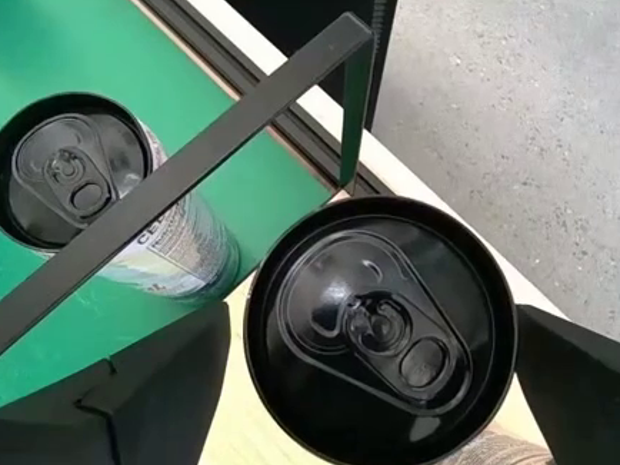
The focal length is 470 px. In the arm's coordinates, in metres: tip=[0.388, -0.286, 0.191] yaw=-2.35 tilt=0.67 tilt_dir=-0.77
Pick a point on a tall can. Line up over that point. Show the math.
Tall can: at (382, 335)
Spot straight below the gripper: (372, 323)
Gap right in the image ≈ 0.001 m
Gap up in the image ≈ -0.004 m
Image right, in the arm's axes = (cos(yaw), sin(yaw)) = (cos(-2.35), sin(-2.35)) = (-0.703, -0.711)
Image up, in the arm's axes = (-sin(yaw), cos(yaw)) = (0.711, -0.703)
Move = gap right × image right + gap up × image up = 0.001 × (-0.703, -0.711) + (-0.004) × (0.711, -0.703) = (-0.004, 0.002) m
Target = tip + move = (0.388, -0.286) + (-0.004, 0.002) = (0.384, -0.284) m
Distance to move = √((-0.004)² + 0.002²) = 0.004 m
Lined up before moving (within 0.02 m)? 0.004 < 0.02, so yes
